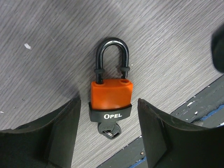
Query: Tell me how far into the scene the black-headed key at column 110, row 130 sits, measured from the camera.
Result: 172 mm
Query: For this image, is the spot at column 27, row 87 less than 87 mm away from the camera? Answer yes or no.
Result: no
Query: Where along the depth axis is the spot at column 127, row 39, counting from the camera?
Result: 129 mm
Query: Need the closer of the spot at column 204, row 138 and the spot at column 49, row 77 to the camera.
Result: the spot at column 204, row 138
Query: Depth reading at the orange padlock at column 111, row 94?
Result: 136 mm
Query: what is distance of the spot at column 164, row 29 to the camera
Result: 131 mm
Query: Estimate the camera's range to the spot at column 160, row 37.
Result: 135 mm
